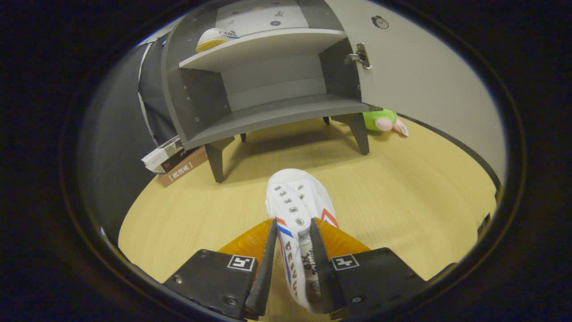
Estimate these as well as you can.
What's the distance from my viewpoint to the desk located at (402, 192) (centimetres)?
=> 18.3 centimetres.
Give the depth of the shoe cabinet located at (268, 90) relative to the camera. Measure in centimetres.
=> 43.8 centimetres.
What depth does the camera see the green soft toy located at (384, 120) at (centimetres)?
=> 30.0 centimetres.
How much more distant than the surface at (368, 79) is the surface at (252, 151) (centimetres)?
=> 25.5 centimetres.
